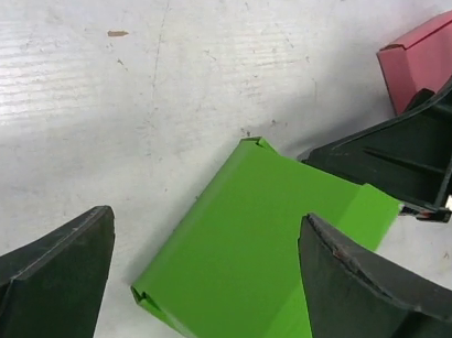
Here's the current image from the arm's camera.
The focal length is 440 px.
To reach the green paper box at pixel (223, 283), which way would the smooth pink box at pixel (421, 61) need to slide across the image, right or left?
left
From the smooth pink box at pixel (421, 61), is the green paper box at pixel (223, 283) down or up in the frame?
down
With respect to the green paper box at pixel (223, 283), where is the smooth pink box at pixel (421, 61) in depth from the camera: closer or farther?
farther
